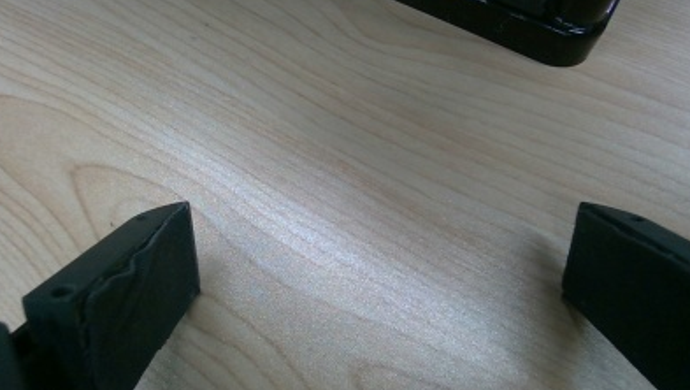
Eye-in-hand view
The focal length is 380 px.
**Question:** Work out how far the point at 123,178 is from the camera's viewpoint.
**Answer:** I'd estimate 11.0 cm.

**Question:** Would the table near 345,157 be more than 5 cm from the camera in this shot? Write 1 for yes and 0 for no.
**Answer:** 1

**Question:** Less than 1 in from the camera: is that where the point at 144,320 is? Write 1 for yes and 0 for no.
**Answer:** 0

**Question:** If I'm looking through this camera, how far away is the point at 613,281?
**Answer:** I'd say 7.0 cm.

